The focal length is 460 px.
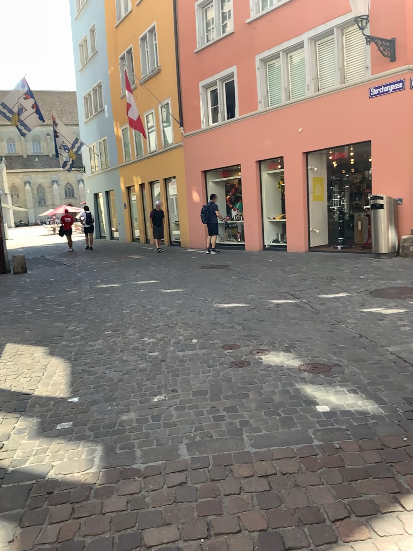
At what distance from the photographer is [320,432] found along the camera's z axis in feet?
8.46

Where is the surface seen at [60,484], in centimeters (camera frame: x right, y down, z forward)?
(-73, 104, 228)

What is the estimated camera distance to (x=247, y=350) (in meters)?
4.12

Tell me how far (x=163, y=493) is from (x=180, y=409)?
2.89 feet

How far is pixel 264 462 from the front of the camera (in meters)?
2.31

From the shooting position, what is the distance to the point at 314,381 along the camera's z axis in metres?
3.31

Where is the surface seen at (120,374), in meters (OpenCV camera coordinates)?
(-0.71, 0.82, 3.74)

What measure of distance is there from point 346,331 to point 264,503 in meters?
2.78

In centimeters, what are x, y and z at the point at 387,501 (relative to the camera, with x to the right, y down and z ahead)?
(76, 97, 195)

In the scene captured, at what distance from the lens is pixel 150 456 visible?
2.44m

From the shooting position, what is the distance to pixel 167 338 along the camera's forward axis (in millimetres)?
4758

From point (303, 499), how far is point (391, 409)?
3.70 ft

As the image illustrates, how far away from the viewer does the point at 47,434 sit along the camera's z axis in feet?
9.28

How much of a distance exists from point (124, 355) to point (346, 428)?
2.27 m

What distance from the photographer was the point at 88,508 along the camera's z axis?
206 centimetres

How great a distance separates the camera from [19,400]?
3412mm

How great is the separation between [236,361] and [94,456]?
5.32 ft
